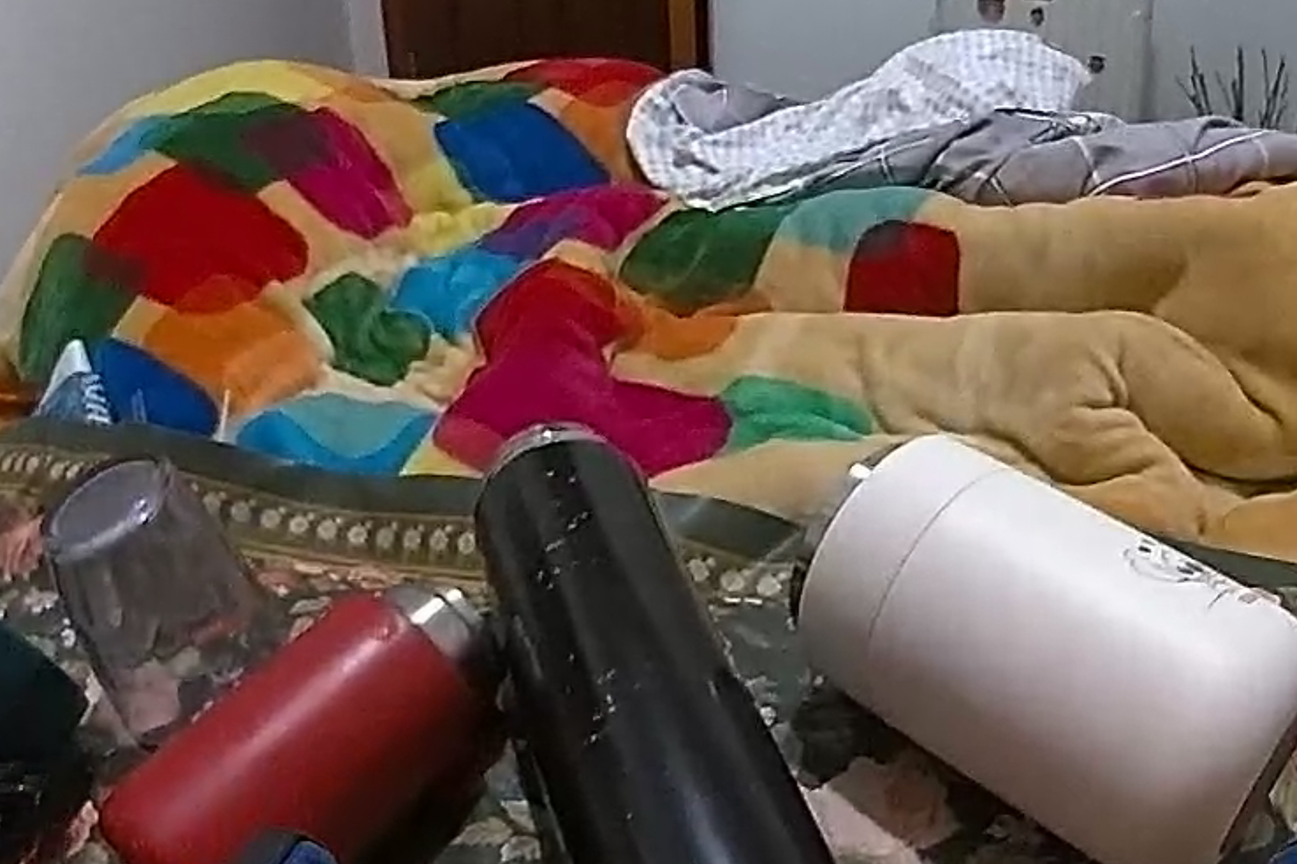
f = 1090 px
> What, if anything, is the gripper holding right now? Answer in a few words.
Nothing that can be seen
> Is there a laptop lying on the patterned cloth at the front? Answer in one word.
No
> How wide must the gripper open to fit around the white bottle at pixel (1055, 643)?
Around 7.8 centimetres, I'd say.
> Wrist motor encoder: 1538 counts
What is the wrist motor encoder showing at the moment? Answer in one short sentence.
The wrist motor encoder reads 1538 counts.
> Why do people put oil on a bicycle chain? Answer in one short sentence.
Oil reduces friction and wear so the chain runs smoothly.
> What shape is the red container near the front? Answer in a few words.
A rounded cylinder
